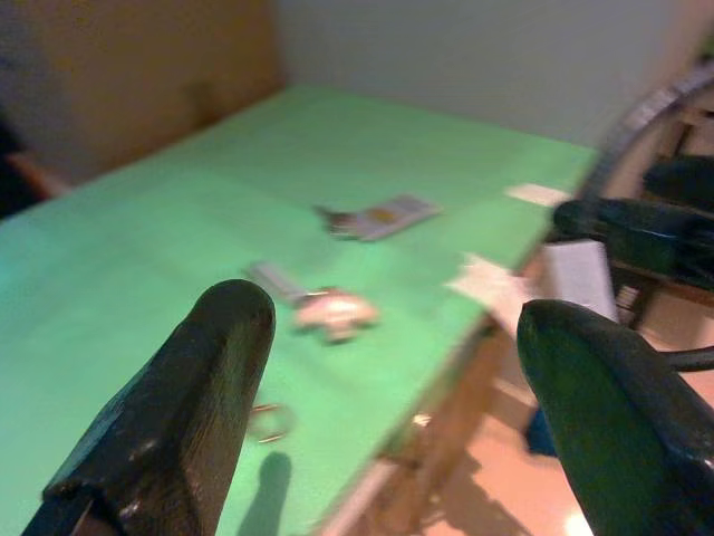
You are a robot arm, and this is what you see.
Depth of pixel column 306, row 199 from the viewer? In centimeters, please. Round it. Just the number.
Answer: 45
i need the depth for pixel column 212, row 366
In centimeters, please. Round it. Just the number.
Answer: 7
Figure out whether pixel column 272, row 515 or pixel column 447, row 198 is nearer the camera.
Answer: pixel column 272, row 515
Distance of pixel column 311, row 294 from the lens? In centimeters, please. Round it. Just the number.
Answer: 35
